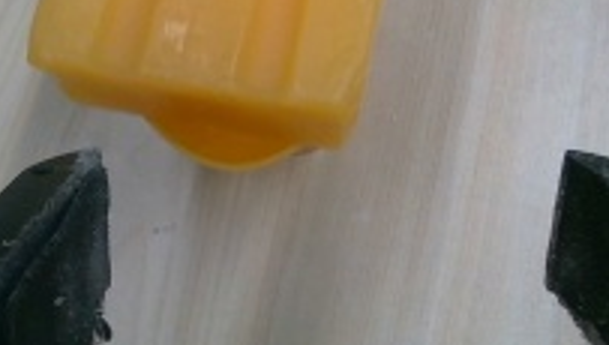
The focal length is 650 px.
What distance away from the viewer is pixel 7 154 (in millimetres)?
215

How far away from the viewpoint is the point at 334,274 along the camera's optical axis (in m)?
0.203

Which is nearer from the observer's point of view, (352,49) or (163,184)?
(352,49)

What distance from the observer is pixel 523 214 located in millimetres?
208

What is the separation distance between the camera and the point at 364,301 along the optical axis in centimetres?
20.1

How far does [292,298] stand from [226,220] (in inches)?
1.27

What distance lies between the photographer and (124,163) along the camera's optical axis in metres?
0.214

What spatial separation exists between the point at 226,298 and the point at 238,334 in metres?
0.011

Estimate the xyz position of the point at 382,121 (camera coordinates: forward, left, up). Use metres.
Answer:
(0.217, -0.025, 0.017)

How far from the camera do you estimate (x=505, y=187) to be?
21.0 cm

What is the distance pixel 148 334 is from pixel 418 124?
0.109 metres

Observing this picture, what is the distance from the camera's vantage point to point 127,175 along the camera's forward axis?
0.212 meters

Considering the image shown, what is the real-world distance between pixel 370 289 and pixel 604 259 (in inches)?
4.60

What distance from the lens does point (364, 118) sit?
0.217 meters

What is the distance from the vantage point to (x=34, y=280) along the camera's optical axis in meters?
0.071

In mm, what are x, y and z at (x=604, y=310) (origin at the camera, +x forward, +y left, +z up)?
(90, -40, -19)

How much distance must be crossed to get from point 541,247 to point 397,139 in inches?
2.18

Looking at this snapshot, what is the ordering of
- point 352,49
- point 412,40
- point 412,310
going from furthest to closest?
point 412,40 > point 412,310 > point 352,49

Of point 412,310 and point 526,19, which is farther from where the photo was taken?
point 526,19

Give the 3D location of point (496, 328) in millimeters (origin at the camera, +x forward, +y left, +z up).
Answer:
(199, -57, -46)

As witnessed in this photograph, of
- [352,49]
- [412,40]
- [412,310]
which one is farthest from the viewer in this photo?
[412,40]

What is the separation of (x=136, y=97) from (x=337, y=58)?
43mm

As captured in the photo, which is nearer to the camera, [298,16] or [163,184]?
[298,16]
